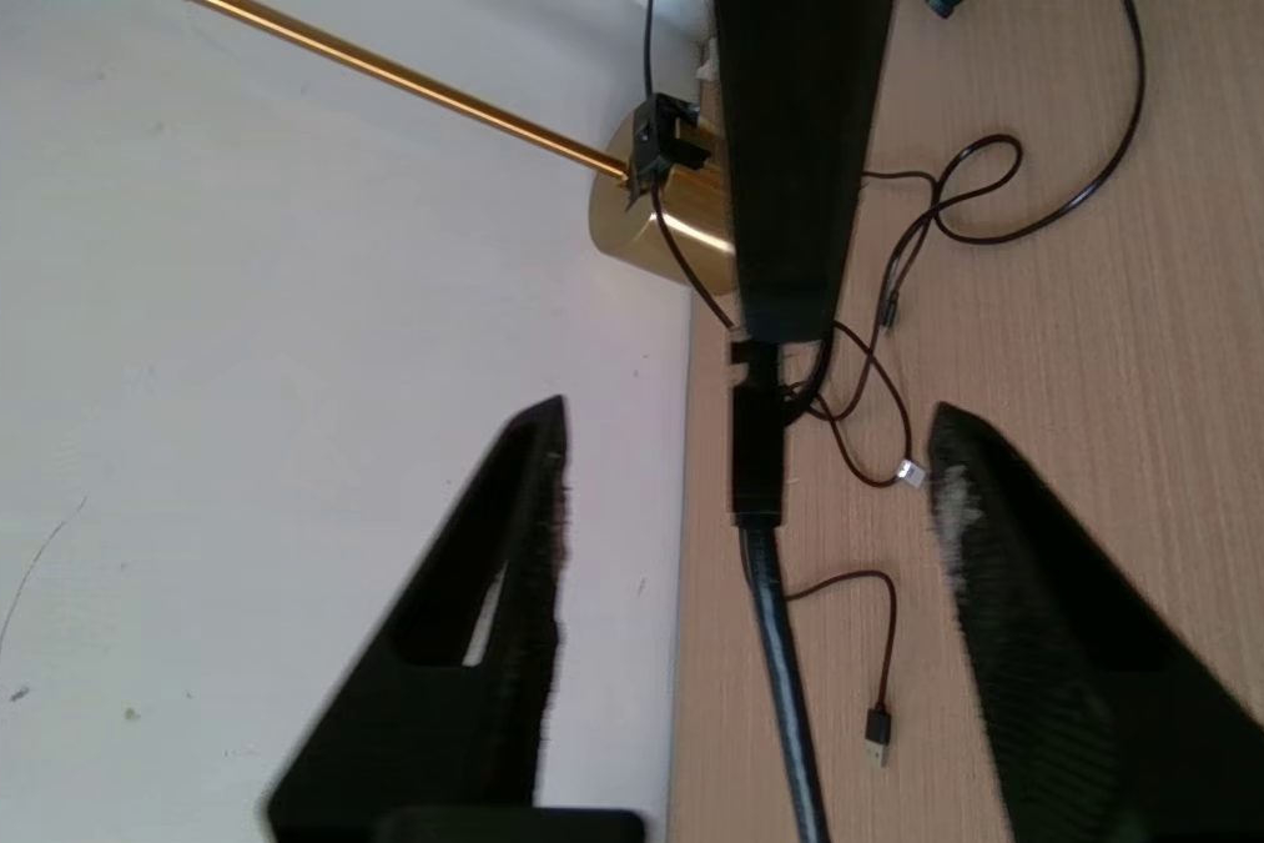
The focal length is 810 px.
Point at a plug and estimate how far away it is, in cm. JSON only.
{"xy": [876, 732], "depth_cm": 43.0}
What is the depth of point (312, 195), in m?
0.510
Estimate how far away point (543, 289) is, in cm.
59.5
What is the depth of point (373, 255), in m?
0.524
